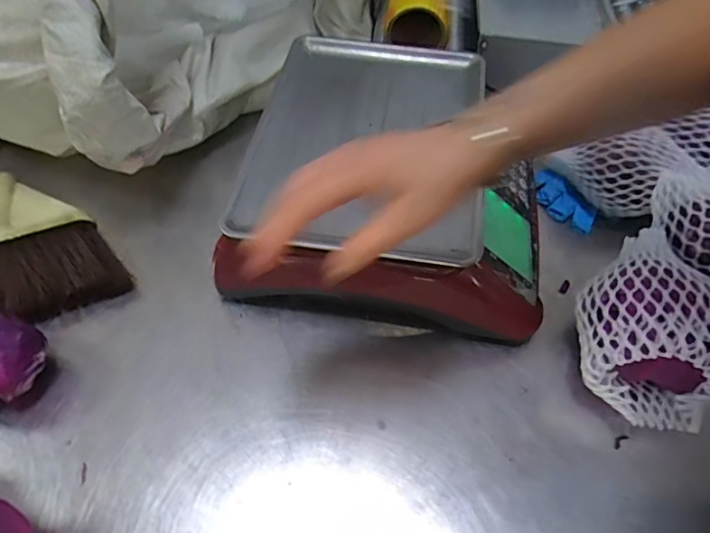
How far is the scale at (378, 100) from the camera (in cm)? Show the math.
Endpoints: (219, 225), (538, 223)
True size ≈ 36.8 cm
Size in the image = sqrt((538 - 219)^2 + (225 - 223)^2) = 319 px
Focal length ≈ 510 px
Distance = focal length * true size / size in the image = 510 * 36.8 / 319 = 58.8 cm
